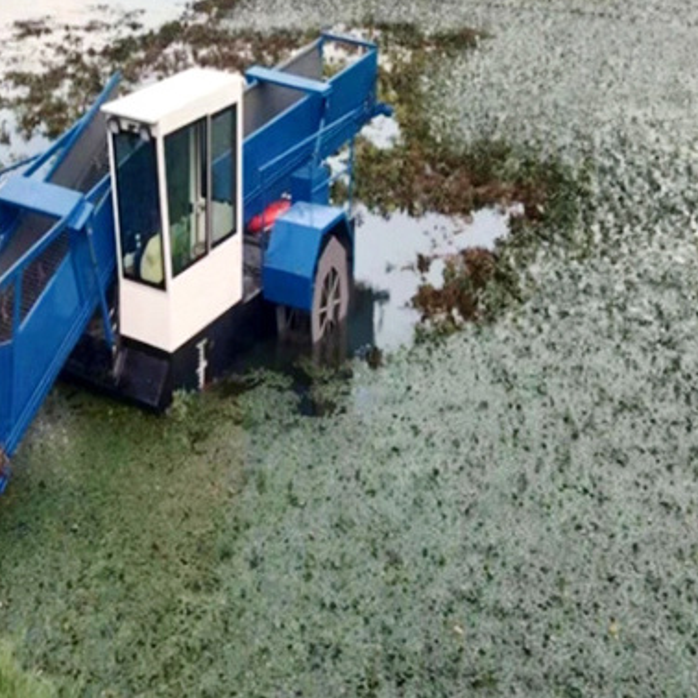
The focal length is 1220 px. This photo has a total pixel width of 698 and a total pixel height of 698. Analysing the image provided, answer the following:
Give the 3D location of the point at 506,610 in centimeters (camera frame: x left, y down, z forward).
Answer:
(-89, 148, 730)

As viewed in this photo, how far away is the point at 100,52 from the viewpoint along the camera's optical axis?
1965 centimetres

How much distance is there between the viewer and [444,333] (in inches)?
419

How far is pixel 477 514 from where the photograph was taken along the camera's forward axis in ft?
26.7

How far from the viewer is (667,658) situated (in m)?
7.03

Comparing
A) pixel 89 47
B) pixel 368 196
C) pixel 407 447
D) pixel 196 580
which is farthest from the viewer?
pixel 89 47

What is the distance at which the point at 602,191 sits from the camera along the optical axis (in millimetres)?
14058

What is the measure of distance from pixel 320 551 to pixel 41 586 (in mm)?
1716

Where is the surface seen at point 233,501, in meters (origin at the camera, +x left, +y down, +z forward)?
(0.77, 1.00, 8.19)

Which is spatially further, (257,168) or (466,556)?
(257,168)

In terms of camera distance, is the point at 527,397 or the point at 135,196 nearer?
the point at 135,196

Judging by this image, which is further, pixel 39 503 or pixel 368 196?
pixel 368 196

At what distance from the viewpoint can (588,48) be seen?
66.3ft

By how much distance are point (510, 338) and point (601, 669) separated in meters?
4.06

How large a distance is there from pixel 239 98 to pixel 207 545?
10.3 feet

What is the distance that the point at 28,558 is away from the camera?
753 centimetres

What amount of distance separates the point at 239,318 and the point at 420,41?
12.1m

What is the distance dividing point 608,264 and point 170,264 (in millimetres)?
5299

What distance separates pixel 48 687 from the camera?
6.33 meters

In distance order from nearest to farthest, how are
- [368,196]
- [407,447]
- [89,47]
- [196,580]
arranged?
[196,580] → [407,447] → [368,196] → [89,47]

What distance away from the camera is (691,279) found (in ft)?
38.7

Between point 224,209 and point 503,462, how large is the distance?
2671 mm

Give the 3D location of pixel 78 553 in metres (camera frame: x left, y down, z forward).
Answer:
(1.69, 1.27, 7.62)
